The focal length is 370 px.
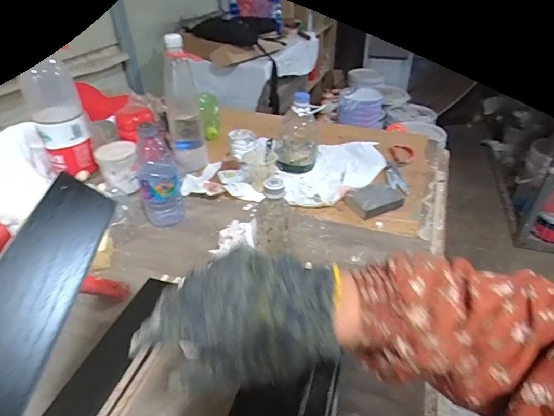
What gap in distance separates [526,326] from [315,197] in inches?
20.52

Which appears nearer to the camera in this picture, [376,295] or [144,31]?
[376,295]

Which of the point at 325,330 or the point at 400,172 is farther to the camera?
the point at 400,172

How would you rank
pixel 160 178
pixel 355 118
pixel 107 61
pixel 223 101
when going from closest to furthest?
pixel 160 178 → pixel 107 61 → pixel 223 101 → pixel 355 118

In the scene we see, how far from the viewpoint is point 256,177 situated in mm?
779

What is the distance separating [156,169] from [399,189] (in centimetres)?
49.0

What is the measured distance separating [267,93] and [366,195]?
1073 mm

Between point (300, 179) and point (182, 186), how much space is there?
10.25 inches

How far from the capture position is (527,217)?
5.758ft

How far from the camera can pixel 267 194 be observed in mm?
511

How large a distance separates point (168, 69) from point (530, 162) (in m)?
1.624

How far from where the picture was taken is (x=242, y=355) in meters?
0.233

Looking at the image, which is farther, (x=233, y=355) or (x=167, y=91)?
(x=167, y=91)

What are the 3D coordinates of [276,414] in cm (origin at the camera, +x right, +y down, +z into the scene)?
(0.0, 16.2, 29.0)

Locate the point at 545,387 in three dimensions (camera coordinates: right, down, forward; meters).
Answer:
(0.163, 0.109, 0.223)

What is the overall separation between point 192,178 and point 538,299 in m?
0.663

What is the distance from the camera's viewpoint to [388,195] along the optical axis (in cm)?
73.5

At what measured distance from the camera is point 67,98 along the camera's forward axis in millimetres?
682

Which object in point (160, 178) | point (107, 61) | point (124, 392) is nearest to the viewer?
point (124, 392)

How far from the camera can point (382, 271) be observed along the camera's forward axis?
0.266 meters

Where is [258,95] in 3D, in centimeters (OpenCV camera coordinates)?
(-8.1, -48.1, 157.9)

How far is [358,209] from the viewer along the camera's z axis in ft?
2.409

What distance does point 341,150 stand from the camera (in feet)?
3.111
